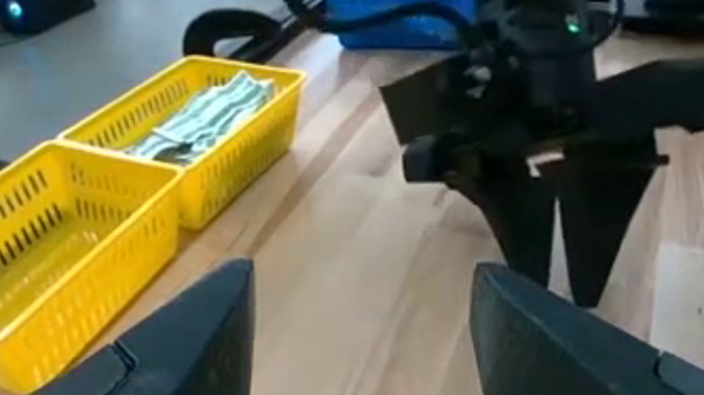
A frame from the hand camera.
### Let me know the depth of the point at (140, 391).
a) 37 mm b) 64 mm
b) 64 mm

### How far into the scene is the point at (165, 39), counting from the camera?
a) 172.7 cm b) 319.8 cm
b) 319.8 cm

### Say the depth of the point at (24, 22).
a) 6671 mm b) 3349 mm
b) 3349 mm

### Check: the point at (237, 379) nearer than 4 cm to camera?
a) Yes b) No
b) No

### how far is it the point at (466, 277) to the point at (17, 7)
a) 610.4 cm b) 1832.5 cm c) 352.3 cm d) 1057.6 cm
c) 352.3 cm

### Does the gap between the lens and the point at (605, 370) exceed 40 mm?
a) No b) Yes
b) Yes

